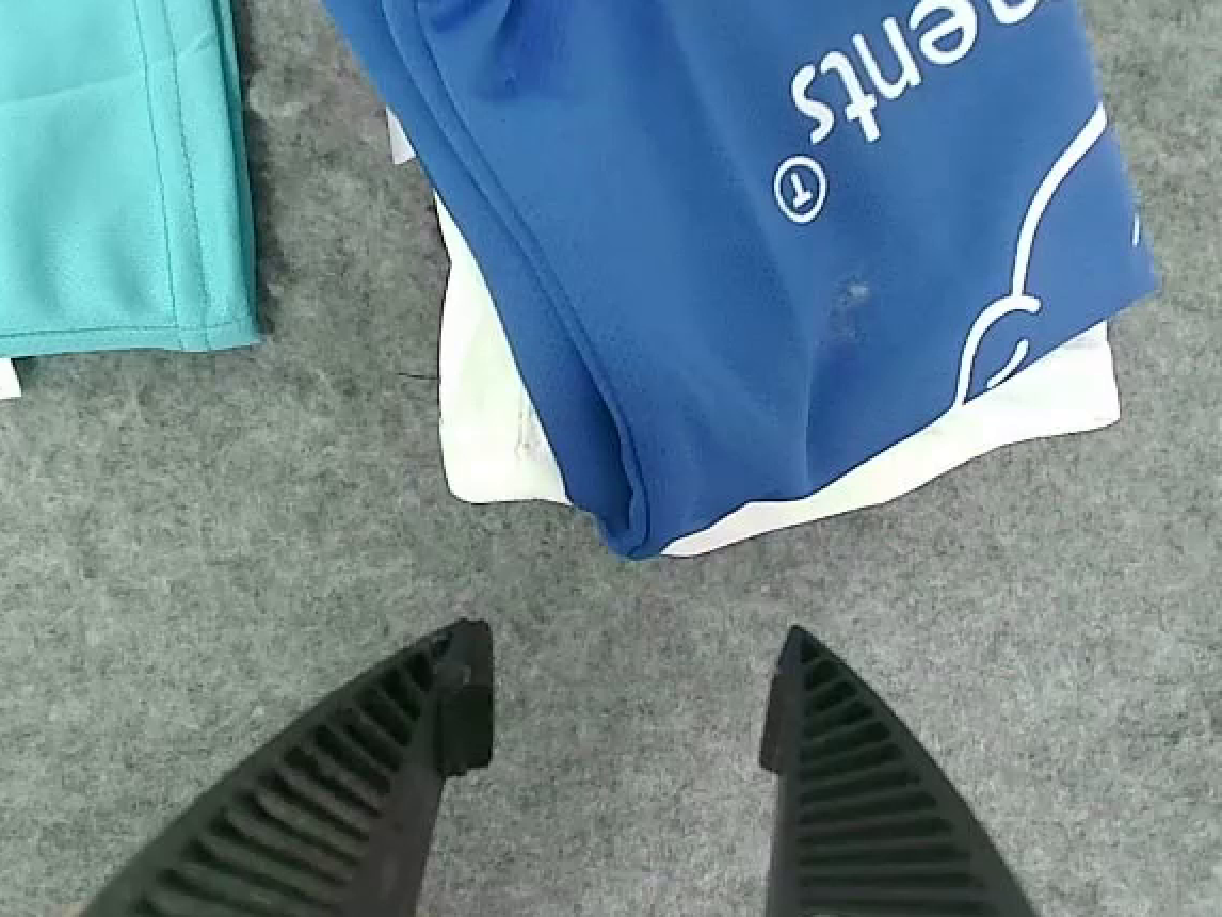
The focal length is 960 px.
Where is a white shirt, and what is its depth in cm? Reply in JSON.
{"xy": [487, 410], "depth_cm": 20.0}
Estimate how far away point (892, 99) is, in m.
0.185
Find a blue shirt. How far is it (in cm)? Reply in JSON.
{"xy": [711, 239], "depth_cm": 17.4}
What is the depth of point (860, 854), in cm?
8.9
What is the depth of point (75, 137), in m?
0.219
